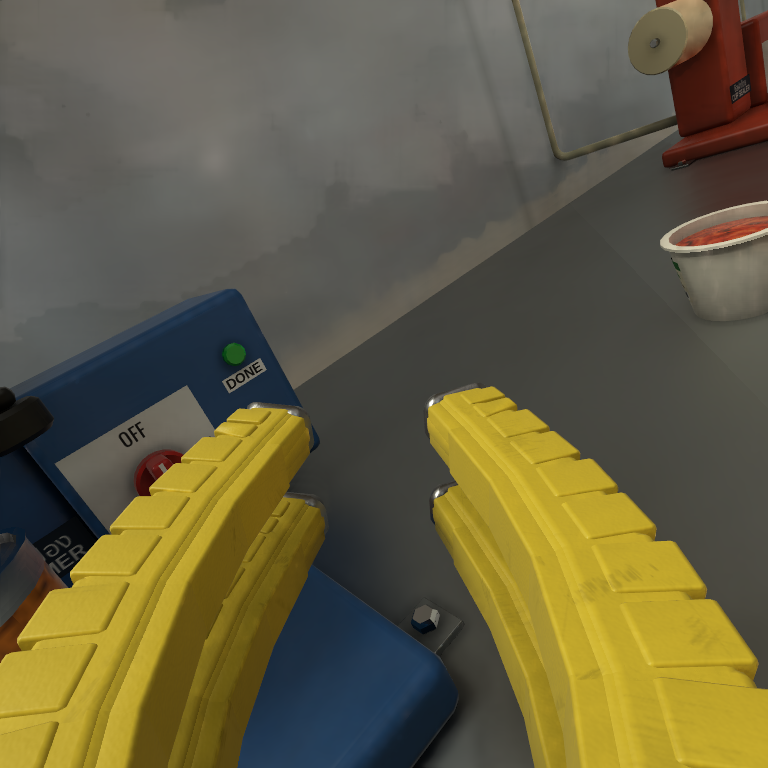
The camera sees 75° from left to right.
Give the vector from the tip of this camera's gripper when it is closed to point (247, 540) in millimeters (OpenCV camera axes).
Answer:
(-26, 8, -38)

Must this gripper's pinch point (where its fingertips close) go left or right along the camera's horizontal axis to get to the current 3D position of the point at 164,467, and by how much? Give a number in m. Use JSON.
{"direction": "left", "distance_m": 0.126}

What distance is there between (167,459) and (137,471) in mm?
28

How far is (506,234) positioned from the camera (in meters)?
1.089

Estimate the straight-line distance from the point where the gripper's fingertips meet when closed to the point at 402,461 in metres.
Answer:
0.250

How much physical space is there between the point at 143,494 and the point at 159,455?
2.6 cm

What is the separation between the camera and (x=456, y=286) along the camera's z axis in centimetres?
78.6

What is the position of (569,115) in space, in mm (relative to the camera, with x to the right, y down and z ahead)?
(440, -637, 1195)

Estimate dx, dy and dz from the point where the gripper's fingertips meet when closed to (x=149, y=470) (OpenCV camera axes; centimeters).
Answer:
(-13.7, 2.7, 15.6)

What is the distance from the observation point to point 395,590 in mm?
275

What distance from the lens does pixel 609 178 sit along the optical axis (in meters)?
1.047

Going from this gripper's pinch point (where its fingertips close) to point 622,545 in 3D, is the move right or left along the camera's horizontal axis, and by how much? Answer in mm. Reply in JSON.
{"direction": "right", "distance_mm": 41}

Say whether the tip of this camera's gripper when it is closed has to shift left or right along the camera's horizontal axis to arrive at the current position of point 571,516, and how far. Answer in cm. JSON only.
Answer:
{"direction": "right", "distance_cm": 3.5}

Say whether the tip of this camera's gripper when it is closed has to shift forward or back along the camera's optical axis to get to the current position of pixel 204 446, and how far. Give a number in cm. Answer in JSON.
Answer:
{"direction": "back", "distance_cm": 2.5}

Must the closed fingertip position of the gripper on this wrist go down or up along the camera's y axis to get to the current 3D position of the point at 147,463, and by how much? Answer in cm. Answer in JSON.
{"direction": "down", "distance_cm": 2.3}

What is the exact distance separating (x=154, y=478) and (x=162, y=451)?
19 millimetres

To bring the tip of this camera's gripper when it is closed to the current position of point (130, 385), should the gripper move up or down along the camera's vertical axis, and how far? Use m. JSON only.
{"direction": "up", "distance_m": 0.024}

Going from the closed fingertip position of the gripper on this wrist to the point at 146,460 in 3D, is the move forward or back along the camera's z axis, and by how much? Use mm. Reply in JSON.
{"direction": "forward", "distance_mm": 167}

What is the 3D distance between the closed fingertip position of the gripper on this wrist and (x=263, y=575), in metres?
0.040

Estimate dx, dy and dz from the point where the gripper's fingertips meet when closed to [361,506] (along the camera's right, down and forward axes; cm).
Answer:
(-1.3, 6.2, 21.5)
